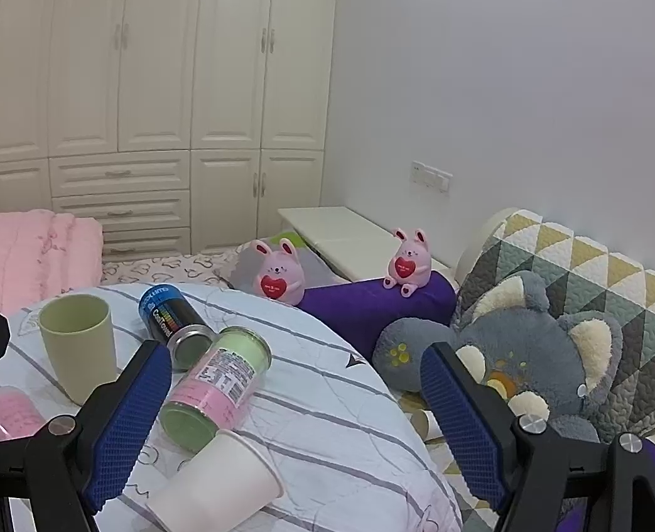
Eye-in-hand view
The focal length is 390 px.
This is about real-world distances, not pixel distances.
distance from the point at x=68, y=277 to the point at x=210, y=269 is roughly 0.66 m
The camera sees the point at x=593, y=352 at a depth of 0.61 m.
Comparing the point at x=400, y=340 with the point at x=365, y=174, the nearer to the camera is the point at x=400, y=340.
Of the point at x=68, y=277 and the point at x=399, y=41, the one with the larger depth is the point at x=399, y=41.
